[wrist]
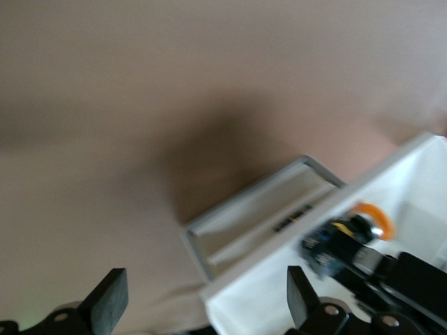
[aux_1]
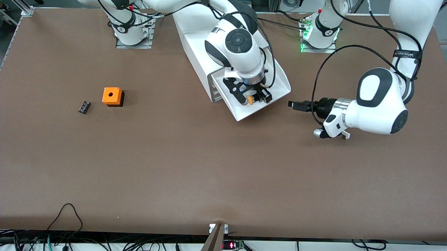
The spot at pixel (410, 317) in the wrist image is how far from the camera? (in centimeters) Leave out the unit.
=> 19.9
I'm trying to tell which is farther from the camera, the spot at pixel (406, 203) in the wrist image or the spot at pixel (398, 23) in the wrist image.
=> spot at pixel (398, 23) in the wrist image
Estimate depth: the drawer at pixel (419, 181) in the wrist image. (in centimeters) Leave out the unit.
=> 32.0
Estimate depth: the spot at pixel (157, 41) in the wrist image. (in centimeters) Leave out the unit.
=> 28.7
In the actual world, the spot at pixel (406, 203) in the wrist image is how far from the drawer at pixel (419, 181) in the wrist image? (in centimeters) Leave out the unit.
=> 4.0
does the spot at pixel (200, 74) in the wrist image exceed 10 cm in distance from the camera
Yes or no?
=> Yes.
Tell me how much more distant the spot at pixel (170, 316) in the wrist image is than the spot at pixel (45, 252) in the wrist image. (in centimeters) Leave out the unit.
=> 30.5
